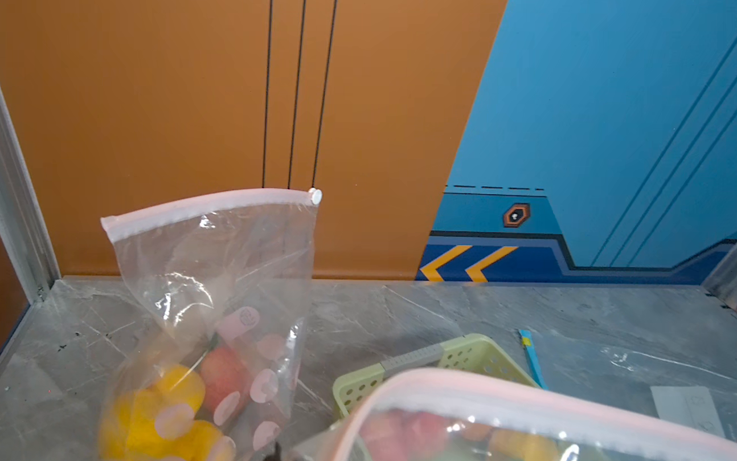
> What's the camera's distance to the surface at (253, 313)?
~11.7 in
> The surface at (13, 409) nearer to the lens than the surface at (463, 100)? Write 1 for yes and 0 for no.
1
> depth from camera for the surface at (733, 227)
~32.4 in
